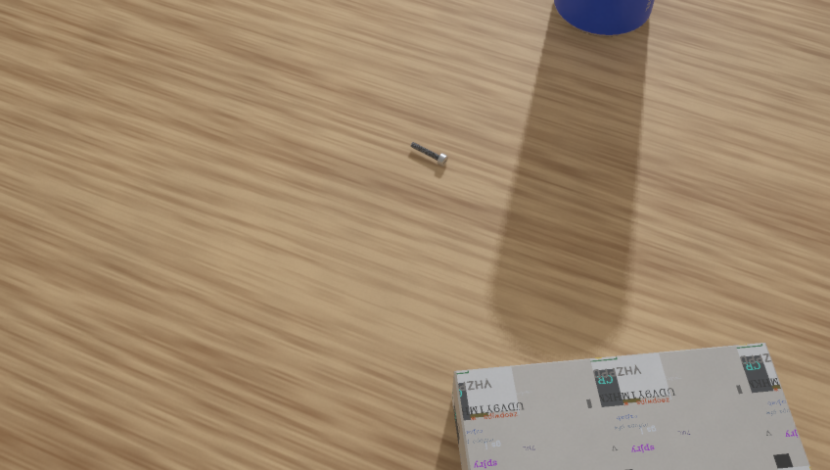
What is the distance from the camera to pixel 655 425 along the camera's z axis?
0.36 m

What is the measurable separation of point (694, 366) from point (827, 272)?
3.90 inches

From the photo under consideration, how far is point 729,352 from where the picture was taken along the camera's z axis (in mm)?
378

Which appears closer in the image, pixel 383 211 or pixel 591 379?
pixel 591 379

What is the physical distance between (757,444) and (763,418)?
0.01m

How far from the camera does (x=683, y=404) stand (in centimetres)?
36.5

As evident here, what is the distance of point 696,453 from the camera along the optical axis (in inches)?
13.93

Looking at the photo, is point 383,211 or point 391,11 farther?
point 391,11

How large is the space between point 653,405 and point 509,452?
0.06 meters

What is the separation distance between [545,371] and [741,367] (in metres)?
0.08

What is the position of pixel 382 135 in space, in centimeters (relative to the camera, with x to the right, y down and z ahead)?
(-1.6, -4.9, 47.4)

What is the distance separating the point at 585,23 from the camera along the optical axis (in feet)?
1.67

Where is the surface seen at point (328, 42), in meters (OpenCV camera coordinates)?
(-0.046, -0.102, 0.512)

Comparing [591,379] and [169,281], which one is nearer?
[591,379]

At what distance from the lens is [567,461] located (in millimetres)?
352

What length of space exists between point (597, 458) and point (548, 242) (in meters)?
0.12

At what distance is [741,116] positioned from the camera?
484 mm

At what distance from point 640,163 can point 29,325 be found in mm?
287

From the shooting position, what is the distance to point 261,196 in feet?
1.48

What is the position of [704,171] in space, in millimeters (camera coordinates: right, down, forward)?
(138, -30, 463)

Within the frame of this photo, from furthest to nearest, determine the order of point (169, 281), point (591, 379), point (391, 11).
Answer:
1. point (391, 11)
2. point (169, 281)
3. point (591, 379)

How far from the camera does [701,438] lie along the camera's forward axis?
357 millimetres

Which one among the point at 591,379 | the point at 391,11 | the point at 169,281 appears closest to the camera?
the point at 591,379
